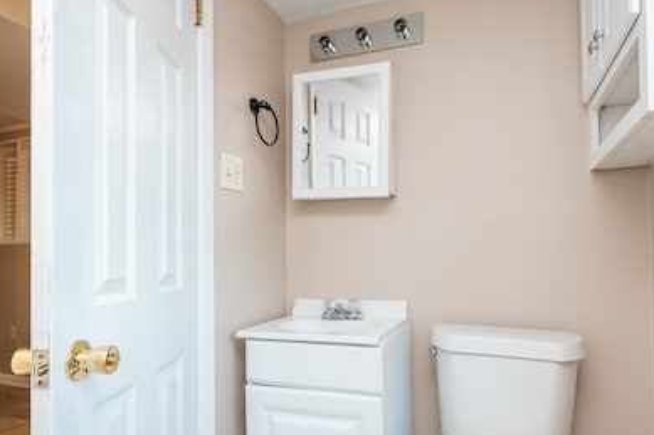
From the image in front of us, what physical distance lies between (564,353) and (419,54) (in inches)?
48.0

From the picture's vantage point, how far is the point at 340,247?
180 centimetres

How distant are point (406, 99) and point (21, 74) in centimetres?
209

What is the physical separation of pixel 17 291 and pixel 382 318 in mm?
3499

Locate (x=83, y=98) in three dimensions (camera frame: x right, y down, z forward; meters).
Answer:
(-0.45, -0.21, 0.83)

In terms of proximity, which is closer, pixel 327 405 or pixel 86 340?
pixel 86 340

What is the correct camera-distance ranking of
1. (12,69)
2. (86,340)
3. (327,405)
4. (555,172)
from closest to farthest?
(86,340) → (327,405) → (555,172) → (12,69)

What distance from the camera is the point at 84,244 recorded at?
80 cm

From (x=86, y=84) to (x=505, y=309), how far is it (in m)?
1.42

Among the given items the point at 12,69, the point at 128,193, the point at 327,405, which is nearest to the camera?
the point at 128,193

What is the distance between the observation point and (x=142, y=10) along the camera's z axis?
42.2 inches

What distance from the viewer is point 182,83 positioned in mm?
1271

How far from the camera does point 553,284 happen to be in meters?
1.49

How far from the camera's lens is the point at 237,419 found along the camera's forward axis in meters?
1.45

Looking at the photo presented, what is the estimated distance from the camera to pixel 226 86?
4.99ft

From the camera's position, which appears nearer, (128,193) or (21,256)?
(128,193)

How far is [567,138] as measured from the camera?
1.54 m

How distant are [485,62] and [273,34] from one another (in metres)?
0.86

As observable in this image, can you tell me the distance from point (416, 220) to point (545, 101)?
0.62 meters

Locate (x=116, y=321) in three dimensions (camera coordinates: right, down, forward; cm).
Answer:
(-43, 22, 89)

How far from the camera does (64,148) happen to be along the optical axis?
0.77 metres

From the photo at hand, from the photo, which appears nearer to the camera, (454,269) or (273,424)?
(273,424)

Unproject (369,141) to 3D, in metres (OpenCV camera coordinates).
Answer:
(0.17, -0.28, 1.72)
